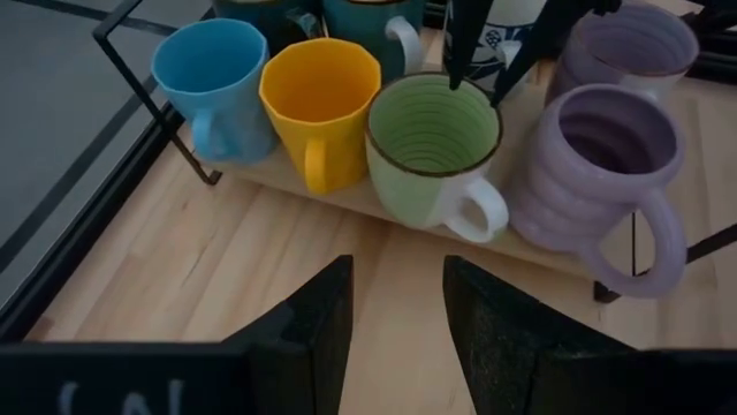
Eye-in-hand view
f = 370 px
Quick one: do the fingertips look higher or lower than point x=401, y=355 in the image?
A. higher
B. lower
A.

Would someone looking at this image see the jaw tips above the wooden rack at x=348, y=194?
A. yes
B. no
B.

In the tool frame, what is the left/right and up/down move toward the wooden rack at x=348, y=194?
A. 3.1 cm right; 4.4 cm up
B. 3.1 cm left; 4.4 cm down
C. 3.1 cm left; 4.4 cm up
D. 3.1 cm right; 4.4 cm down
B.

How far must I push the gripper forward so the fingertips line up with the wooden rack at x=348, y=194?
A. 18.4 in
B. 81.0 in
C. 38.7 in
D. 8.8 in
D.

